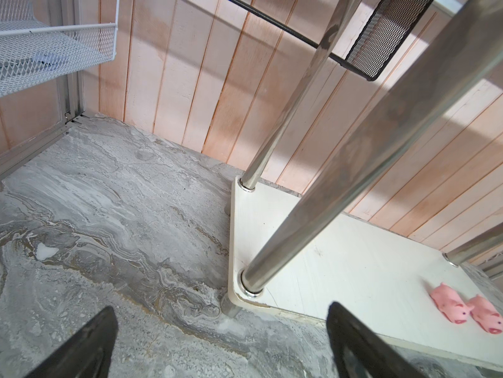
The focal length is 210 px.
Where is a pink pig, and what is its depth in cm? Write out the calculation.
Pixel: (450, 305)
Opposite edges: (443, 313), (458, 295)
Size in pixels = √((458 − 443)² + (313 − 295)²) = 23 px
Real size ≈ 3.1 cm
Distance = focal length × real size ÷ size in pixels = 210 × 3.1 ÷ 23 = 28.3 cm
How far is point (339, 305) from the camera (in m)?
0.088
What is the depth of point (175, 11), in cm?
36.2
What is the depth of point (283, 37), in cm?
37.1
